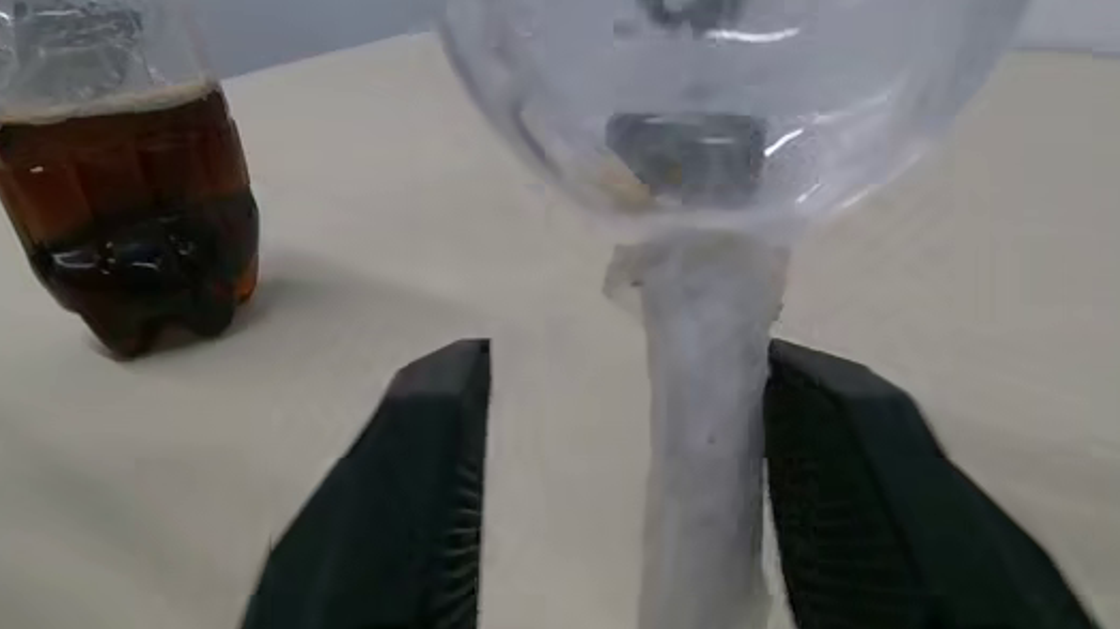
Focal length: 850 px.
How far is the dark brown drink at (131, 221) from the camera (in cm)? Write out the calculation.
Actual span ≈ 7.7 cm
Edge pixels: (104, 110), (159, 331)
Span in the image = sqrt((159 - 104)^2 + (331 - 110)^2) = 228 px
Distance from the camera = focal length * actual span / span in the image = 850 * 7.7 / 228 = 28.7 cm
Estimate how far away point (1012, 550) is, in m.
0.062
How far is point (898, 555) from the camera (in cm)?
6.2
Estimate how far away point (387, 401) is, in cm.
7.7
